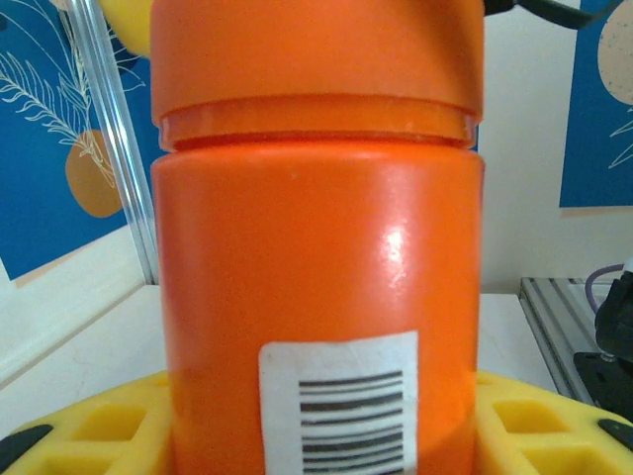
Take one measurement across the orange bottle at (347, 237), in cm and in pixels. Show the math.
True size ≈ 4.9 cm
Endpoints: (158, 237), (480, 237)
Apparent size = 480 − 158 = 322 px
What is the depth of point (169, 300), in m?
0.059
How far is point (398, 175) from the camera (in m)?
0.050
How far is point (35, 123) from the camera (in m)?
0.603
